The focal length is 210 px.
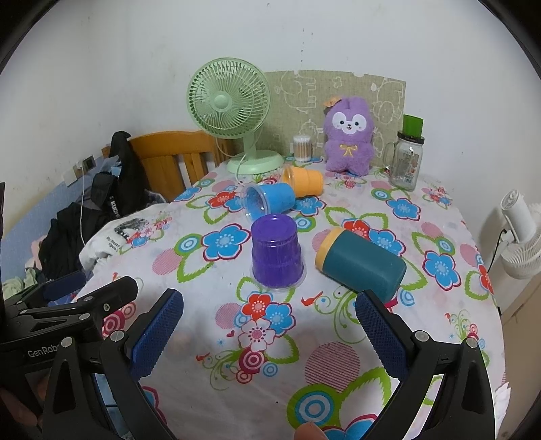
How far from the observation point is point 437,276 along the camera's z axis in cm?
23.7

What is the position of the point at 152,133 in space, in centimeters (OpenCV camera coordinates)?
(-52.8, -44.5, 76.2)

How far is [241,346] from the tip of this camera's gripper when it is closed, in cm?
12.4

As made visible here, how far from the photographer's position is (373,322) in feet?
0.28

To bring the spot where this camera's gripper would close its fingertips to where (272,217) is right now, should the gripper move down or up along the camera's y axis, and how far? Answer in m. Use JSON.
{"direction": "up", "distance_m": 0.054}

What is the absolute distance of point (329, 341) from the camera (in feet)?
0.66

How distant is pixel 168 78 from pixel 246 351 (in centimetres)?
92.1

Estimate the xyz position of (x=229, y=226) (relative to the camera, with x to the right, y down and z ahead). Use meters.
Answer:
(-0.074, -0.010, 0.383)

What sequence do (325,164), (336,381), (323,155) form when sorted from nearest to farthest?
(336,381) < (325,164) < (323,155)

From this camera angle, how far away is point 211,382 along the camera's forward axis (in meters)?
0.17

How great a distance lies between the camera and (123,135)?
746 mm

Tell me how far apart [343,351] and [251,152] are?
554 mm

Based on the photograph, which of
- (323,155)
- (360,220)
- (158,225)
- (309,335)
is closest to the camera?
(309,335)

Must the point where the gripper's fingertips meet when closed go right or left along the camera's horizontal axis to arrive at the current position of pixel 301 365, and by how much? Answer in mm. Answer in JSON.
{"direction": "right", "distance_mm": 33}

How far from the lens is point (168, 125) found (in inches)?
28.84

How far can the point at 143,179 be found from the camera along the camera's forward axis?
0.91m

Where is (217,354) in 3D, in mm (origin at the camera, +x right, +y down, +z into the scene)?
(-57, 137, 199)

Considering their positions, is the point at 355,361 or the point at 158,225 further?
the point at 158,225

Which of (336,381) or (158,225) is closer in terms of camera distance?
(336,381)

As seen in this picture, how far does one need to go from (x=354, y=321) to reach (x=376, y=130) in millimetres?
540

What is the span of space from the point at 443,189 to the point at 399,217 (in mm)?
279

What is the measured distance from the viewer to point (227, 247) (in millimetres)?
338

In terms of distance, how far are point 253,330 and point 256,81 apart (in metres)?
0.48

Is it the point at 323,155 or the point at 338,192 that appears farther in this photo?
the point at 323,155

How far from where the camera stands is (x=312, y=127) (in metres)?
0.57

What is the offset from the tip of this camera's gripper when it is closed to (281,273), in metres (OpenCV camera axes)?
(0.014, 0.013, 0.115)

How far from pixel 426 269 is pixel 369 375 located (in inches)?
7.51
